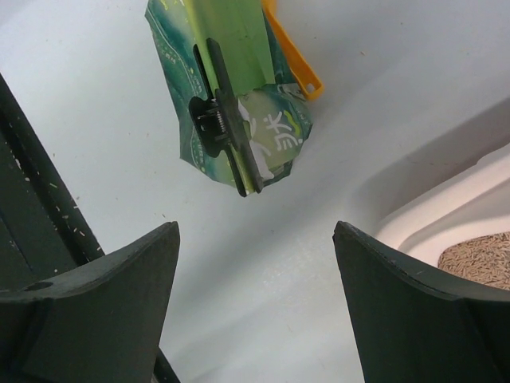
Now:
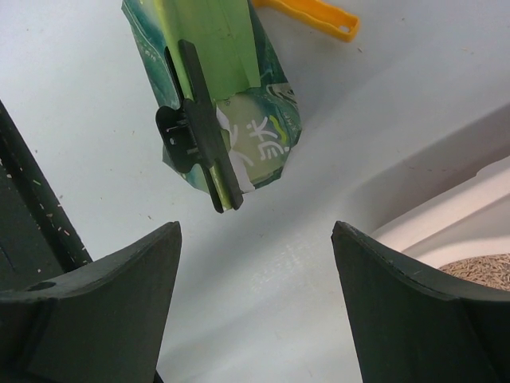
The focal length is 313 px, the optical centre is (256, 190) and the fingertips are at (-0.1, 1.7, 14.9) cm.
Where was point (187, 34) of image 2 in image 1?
[212, 34]
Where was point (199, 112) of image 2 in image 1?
[226, 102]
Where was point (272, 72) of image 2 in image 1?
[283, 73]
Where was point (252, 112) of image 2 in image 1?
[268, 107]
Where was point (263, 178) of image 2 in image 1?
[279, 168]
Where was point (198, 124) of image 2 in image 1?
[227, 112]
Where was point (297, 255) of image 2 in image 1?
[307, 249]
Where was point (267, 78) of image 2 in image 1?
[278, 78]
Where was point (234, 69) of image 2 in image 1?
[251, 67]
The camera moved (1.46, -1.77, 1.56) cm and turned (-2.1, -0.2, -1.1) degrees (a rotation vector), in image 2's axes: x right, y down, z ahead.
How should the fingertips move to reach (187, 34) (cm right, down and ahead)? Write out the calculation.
Match in image 1: (212, 34)
Lens distortion: small
Without the rotation = (212, 34) rotated by (2.1, 0.2, 1.1) degrees = (215, 19)
Parallax in x = 215 − 187 = 28 px
Pixels from centre = 215 − 256 = -41 px
Depth = (focal length × move right − pixels from centre × move ahead) / parallax = (313 × 1.46 − (-41) × 1.56) / 28 = (456.98 − (-63.96)) / 28 = 520.94 / 28 = 18.6 cm
Right of the camera = (x − centre x) × depth / focal length = (187 − 256) × 18.6 / 313 = -4.1 cm
Down from the camera = (y − centre y) × depth / focal length = (34 − 190) × 18.6 / 313 = -9.3 cm
From the fingertips = (right, down, depth) − fingertips = (-4.1, -9.3, 18.6) − (-0.1, 1.7, 14.9) = (-4.0, -11.0, 3.7) cm
Between the fingers? no
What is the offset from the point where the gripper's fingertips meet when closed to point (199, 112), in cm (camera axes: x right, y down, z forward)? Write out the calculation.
Match in image 1: (226, 102)
Lens distortion: small
Without the rotation = (226, 102) rotated by (2.1, 0.2, 1.1) degrees = (229, 89)
Parallax in x = 229 − 199 = 30 px
Pixels from centre = 229 − 256 = -27 px
Depth = (focal length × move right − pixels from centre × move ahead) / parallax = (313 × 1.46 − (-27) × 1.56) / 30 = (456.98 − (-42.12)) / 30 = 499.1 / 30 = 16.6 cm
Right of the camera = (x − centre x) × depth / focal length = (199 − 256) × 16.6 / 313 = -3.0 cm
Down from the camera = (y − centre y) × depth / focal length = (112 − 190) × 16.6 / 313 = -4.1 cm
From the fingertips = (right, down, depth) − fingertips = (-3.0, -4.1, 16.6) − (-0.1, 1.7, 14.9) = (-2.9, -5.8, 1.7) cm
Between the fingers? no
